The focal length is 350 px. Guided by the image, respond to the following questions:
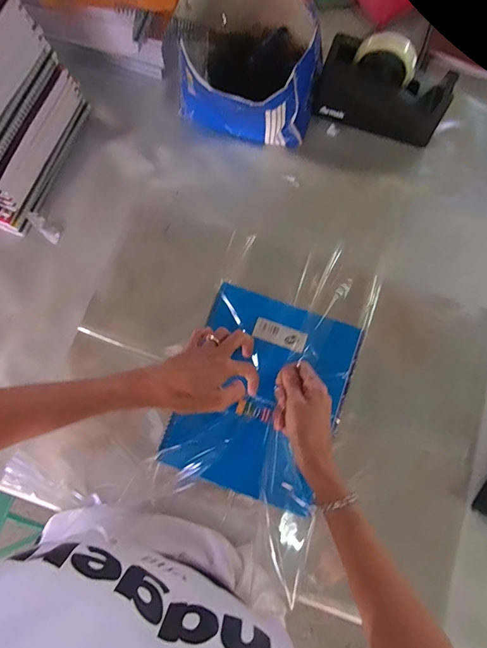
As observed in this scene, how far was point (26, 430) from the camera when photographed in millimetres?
315

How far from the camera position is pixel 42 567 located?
0.233 meters

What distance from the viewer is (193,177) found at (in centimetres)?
57.8

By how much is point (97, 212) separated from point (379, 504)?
59.6 centimetres

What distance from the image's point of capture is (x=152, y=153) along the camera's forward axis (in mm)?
573

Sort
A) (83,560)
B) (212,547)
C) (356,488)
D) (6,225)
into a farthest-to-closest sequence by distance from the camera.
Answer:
(6,225) → (356,488) → (212,547) → (83,560)

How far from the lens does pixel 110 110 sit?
1.935 ft

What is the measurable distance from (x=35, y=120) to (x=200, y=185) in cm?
24.0

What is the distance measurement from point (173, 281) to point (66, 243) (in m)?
0.182

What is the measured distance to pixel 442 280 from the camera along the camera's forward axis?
1.780 ft

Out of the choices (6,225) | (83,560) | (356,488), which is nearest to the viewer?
(83,560)

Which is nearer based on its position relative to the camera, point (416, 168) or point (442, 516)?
point (442, 516)

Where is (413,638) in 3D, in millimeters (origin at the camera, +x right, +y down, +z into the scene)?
(144, 266, 296)

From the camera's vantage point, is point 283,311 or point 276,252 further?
point 276,252

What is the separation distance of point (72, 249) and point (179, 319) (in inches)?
8.02

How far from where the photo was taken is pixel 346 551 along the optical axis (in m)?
0.335

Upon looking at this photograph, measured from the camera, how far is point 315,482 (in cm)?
36.4

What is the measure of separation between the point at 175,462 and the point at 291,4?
701 millimetres

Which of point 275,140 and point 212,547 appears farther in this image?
point 275,140

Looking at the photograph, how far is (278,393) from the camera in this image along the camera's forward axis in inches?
17.56

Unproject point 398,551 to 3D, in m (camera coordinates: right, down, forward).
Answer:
(0.205, 0.300, 0.463)

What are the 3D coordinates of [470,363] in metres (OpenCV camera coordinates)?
(0.331, 0.057, 0.510)

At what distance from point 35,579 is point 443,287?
0.584 metres
